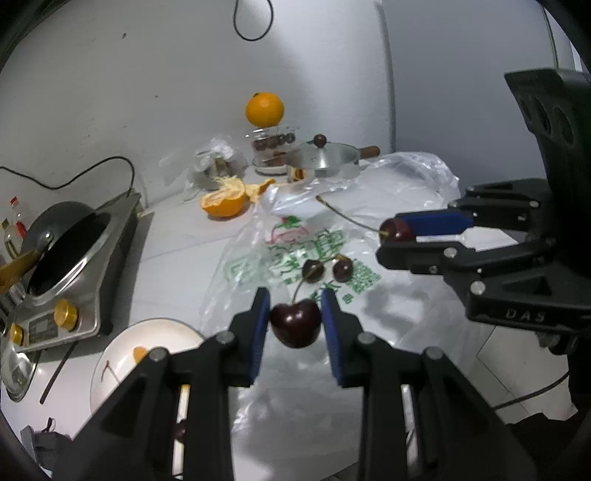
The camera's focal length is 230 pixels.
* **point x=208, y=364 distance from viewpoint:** 62mm
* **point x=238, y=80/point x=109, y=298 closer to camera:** point x=109, y=298
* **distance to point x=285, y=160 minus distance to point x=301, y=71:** -117mm
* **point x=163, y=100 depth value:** 448mm
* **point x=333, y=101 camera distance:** 667mm
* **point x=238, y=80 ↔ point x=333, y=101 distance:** 333mm
